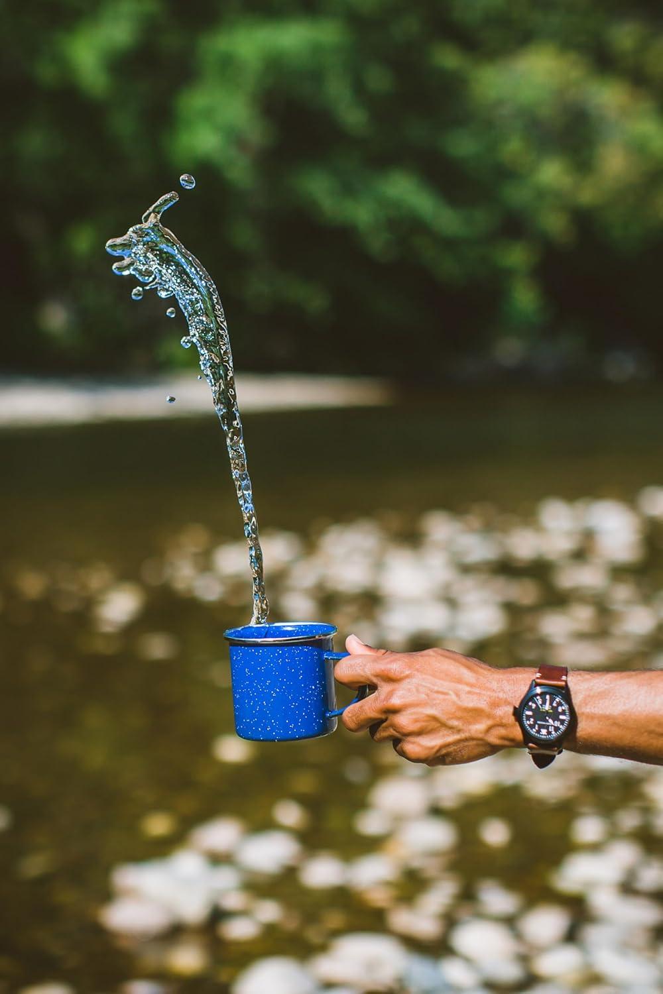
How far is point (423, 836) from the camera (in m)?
4.012
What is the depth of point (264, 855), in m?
3.904
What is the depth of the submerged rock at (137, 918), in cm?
352.5
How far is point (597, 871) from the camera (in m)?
3.762
